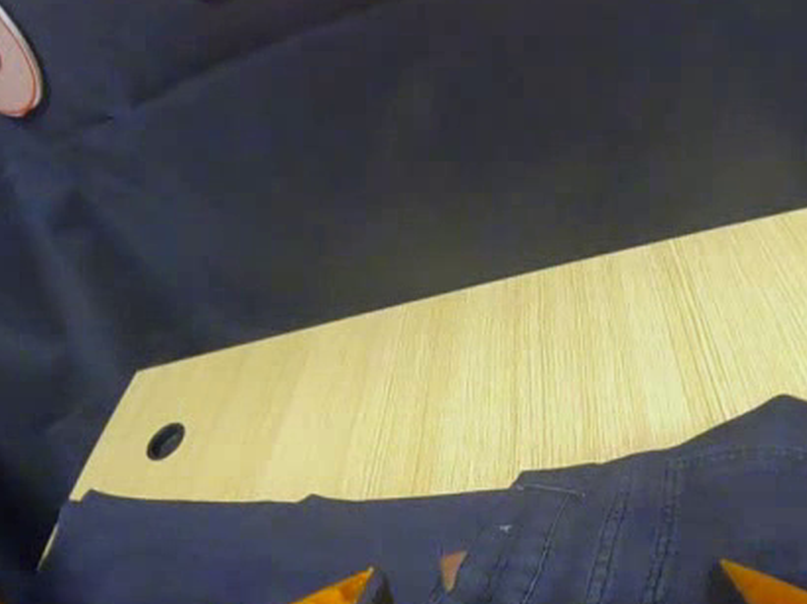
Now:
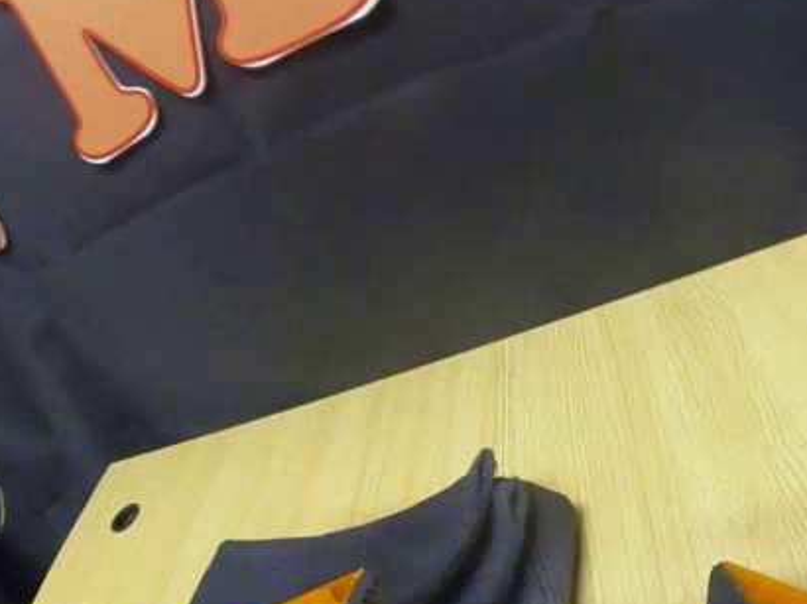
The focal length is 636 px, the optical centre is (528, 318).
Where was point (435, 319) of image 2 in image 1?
[597, 214]
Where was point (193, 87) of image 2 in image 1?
out of view
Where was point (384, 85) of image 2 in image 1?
out of view
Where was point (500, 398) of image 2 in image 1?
[685, 308]
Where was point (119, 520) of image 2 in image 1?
[156, 444]
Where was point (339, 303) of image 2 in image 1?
[486, 186]
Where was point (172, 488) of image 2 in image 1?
[229, 406]
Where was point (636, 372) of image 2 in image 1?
out of view
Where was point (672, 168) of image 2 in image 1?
out of view
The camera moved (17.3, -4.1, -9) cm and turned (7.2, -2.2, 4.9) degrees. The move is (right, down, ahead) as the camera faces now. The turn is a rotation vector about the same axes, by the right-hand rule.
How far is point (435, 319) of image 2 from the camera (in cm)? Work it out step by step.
Match in image 1: (597, 214)
Lens distortion: too large to triangulate
Depth: about 65.4 cm
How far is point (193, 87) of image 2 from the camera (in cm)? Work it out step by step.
Match in image 1: out of view, so can't triangulate
Depth: about 46.9 cm
